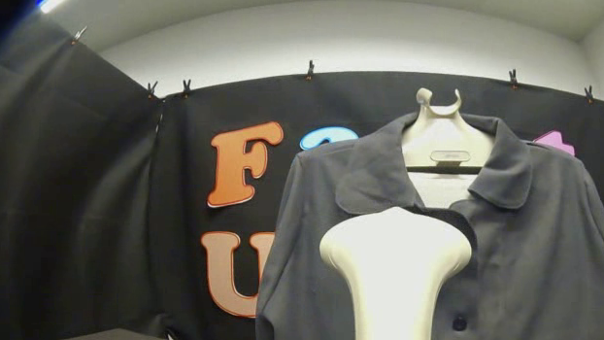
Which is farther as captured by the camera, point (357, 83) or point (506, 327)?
point (357, 83)

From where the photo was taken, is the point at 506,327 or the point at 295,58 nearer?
the point at 506,327

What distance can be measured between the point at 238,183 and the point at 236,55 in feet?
2.967

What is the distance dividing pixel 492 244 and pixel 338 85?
113.2cm

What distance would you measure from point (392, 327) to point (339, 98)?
4.044 ft

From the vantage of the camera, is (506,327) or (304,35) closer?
(506,327)

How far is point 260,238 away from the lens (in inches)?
42.66

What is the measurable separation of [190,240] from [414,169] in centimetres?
103.8

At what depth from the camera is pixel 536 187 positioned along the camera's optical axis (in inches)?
12.61

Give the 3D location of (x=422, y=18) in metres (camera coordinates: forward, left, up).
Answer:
(1.604, -0.596, 1.079)

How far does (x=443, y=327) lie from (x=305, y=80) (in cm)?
128.4

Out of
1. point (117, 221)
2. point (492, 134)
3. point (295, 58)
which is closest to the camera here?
point (492, 134)

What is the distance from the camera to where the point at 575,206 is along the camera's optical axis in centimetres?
28.9

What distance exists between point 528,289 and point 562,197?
0.490 feet

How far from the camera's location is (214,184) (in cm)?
124.3

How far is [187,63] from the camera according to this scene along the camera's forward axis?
5.591 feet

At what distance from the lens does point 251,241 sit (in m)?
1.092

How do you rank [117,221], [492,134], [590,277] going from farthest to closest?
1. [117,221]
2. [492,134]
3. [590,277]

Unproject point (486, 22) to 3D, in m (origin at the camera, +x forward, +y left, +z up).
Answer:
(1.569, -1.004, 1.166)

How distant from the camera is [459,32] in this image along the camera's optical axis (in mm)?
1494

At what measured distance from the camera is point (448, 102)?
111.8 centimetres

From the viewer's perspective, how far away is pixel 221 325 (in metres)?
1.031

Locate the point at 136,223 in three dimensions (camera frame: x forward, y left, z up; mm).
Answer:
(1202, 710, -196)
